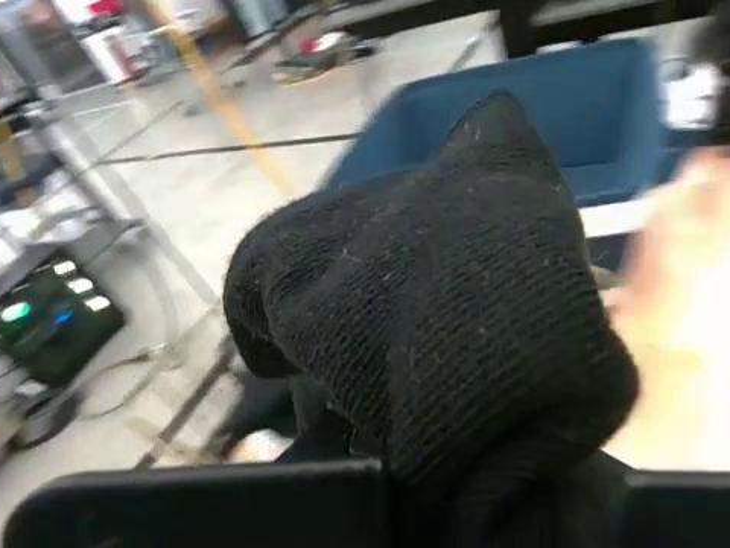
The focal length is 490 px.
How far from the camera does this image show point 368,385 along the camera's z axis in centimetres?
7.3

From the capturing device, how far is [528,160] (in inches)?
3.44

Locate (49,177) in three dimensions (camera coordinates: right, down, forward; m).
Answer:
(-1.872, -0.572, 2.925)

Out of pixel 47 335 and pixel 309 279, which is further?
pixel 47 335

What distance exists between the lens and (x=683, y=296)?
406mm

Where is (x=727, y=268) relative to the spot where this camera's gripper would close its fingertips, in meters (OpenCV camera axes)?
(0.296, -0.025, 0.300)

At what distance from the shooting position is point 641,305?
1.358ft

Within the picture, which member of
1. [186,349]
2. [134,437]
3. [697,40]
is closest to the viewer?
[697,40]

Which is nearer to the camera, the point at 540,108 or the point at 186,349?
the point at 540,108

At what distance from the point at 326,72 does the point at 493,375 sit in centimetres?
494.4

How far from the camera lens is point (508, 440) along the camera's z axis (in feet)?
0.20

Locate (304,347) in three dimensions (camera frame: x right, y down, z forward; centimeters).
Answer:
(-1.0, 1.2, 8.2)

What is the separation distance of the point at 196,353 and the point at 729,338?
1.99m

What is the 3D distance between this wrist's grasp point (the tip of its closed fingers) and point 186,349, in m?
2.18

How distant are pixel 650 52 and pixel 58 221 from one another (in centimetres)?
344.4

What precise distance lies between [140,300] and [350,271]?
108.33 inches

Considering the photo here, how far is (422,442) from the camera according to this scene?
6.2 cm

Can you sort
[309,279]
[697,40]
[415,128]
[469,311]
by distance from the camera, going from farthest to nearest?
1. [415,128]
2. [697,40]
3. [309,279]
4. [469,311]

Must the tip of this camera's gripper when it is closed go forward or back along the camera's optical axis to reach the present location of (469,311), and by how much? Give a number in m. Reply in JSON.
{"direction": "back", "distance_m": 0.043}

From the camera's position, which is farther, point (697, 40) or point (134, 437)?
point (134, 437)

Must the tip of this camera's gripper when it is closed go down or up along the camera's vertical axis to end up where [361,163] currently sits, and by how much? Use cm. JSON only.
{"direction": "up", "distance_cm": 14.0}

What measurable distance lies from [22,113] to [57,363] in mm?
1200

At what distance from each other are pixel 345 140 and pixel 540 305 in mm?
3416

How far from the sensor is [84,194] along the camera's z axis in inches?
123.20

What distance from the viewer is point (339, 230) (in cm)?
9.4

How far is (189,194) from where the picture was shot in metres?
3.59

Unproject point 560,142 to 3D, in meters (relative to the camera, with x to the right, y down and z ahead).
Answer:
(0.222, -0.149, 0.555)
